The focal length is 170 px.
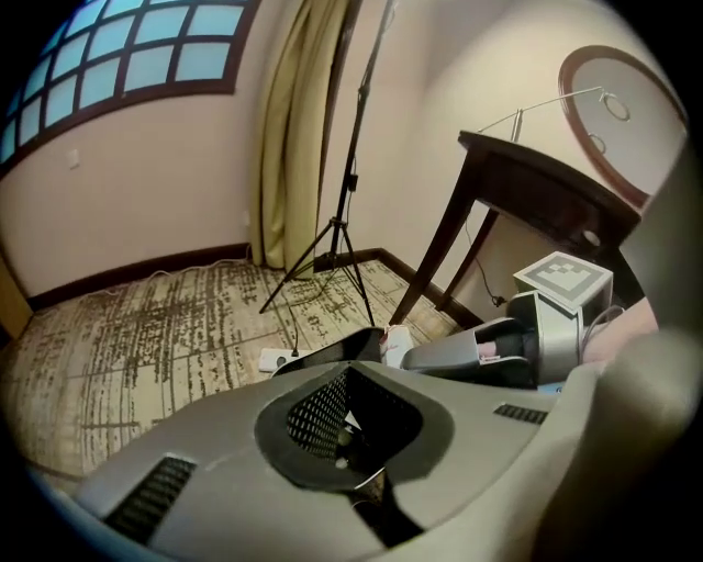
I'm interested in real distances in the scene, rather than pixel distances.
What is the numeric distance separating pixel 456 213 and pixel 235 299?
34.42 inches

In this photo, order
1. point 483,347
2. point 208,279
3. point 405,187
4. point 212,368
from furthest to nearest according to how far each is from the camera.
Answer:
1. point 405,187
2. point 208,279
3. point 212,368
4. point 483,347

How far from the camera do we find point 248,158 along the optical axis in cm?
64.9

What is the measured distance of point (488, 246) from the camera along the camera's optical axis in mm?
641

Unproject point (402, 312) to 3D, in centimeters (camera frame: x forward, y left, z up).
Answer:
(52.2, -17.7, -11.4)

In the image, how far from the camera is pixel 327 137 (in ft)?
1.844

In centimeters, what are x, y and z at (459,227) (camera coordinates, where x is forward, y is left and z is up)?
(34.0, -26.2, 11.7)

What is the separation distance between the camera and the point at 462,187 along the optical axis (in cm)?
28.8

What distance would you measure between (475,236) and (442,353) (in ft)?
2.792

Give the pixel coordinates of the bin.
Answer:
(330, 353)

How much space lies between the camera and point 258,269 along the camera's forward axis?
884mm

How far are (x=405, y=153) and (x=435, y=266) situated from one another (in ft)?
2.897

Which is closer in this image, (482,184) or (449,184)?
(482,184)

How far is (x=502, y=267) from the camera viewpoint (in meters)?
0.602

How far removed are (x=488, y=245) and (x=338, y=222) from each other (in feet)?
2.287

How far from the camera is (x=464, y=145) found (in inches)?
9.72

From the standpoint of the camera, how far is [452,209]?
1.061ft

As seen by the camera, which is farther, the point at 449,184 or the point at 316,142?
the point at 449,184
